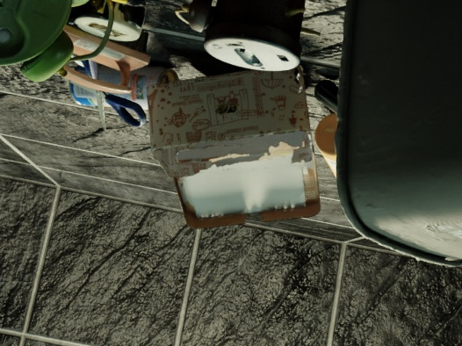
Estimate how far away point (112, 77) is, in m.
0.965
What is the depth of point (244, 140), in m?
0.904
